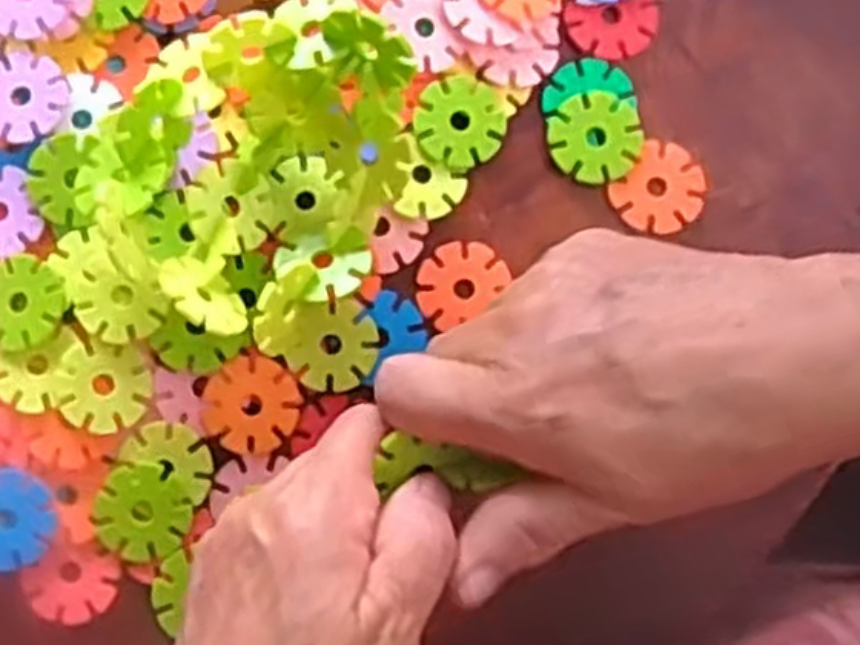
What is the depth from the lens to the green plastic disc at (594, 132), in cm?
37.8
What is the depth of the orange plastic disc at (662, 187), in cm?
37.6
